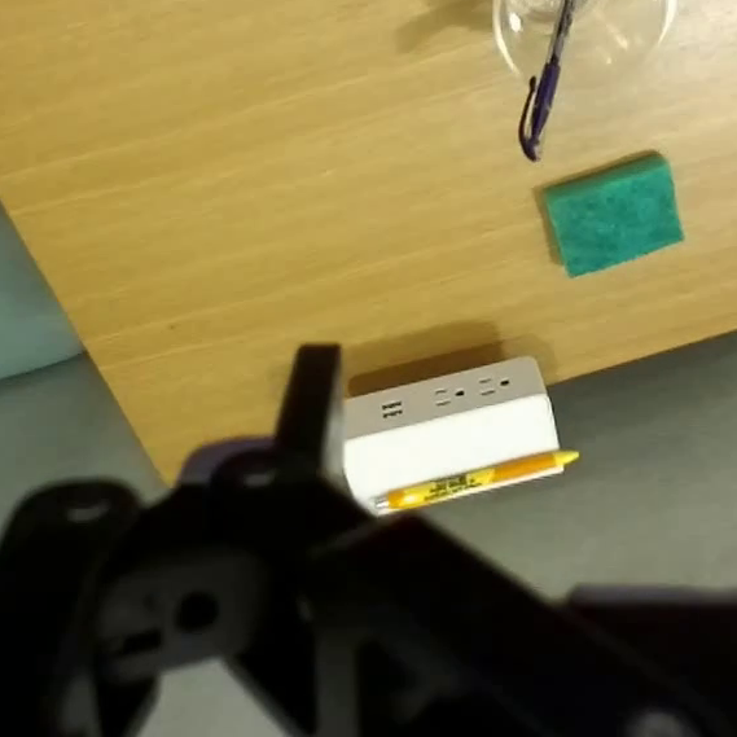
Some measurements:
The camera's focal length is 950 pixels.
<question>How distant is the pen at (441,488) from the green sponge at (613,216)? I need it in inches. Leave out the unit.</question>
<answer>8.8</answer>
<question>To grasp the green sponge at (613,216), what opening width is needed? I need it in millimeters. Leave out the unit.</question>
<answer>81</answer>
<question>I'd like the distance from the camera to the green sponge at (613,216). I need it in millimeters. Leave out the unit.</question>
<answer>618</answer>
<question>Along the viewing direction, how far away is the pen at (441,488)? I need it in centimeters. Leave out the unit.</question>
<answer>66.9</answer>
